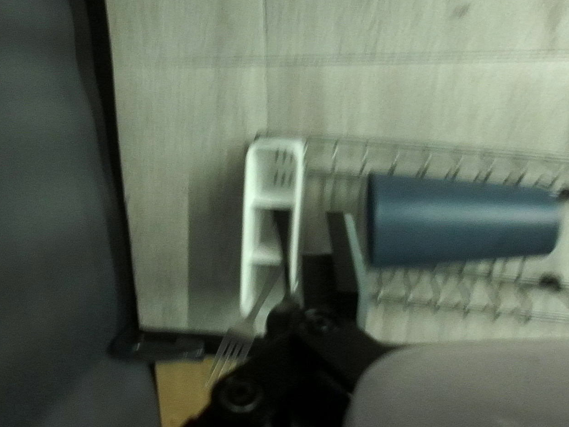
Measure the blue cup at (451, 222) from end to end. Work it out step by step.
Real size ≈ 15.4 cm
Edge pixels: (367, 220), (559, 225)
Apparent size = sqrt((559 - 367)^2 + (225 - 220)^2) = 192 px
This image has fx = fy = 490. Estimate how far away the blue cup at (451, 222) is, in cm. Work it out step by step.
Depth = focal length * real size / apparent size = 490 * 15.4 / 192 = 39.3 cm
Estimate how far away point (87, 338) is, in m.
0.486
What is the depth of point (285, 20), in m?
0.457
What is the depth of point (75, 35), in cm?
52.7
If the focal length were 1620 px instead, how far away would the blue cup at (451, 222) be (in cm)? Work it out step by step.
Depth = focal length * real size / apparent size = 1620 * 15.4 / 192 = 129.9 cm
